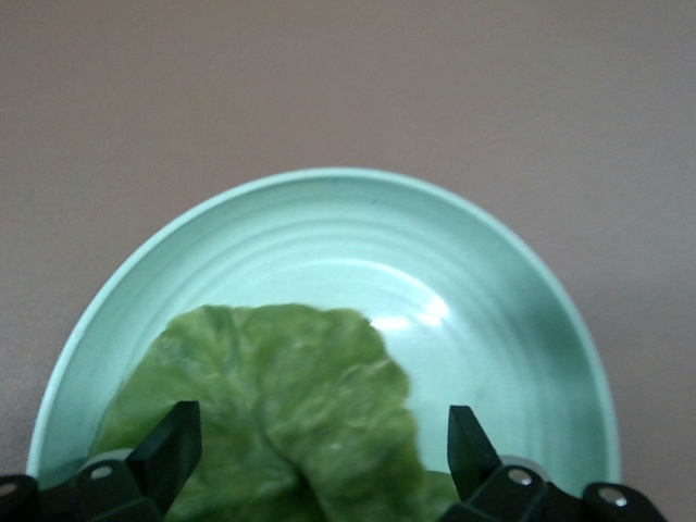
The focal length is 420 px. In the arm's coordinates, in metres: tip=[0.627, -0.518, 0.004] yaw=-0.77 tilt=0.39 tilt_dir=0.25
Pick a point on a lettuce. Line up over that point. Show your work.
Lettuce: pixel (308, 426)
Where the gripper would land: (324, 425)
Gap right in the image ≈ -0.008 m
Gap up in the image ≈ 0.001 m
Image right, in the arm's axes = (cos(yaw), sin(yaw)) = (cos(-0.77), sin(-0.77)) = (0.718, -0.696)
Image up, in the arm's axes = (-sin(yaw), cos(yaw)) = (0.696, 0.718)
Move = gap right × image right + gap up × image up = -0.008 × (0.718, -0.696) + 0.001 × (0.696, 0.718) = (-0.005, 0.006) m
Target = tip + move = (0.627, -0.518) + (-0.005, 0.006) = (0.622, -0.512) m
Length of the move = √((-0.005)² + 0.006²) = 0.008 m
Already lined up (within 0.02 m)? 0.008 < 0.02, so yes
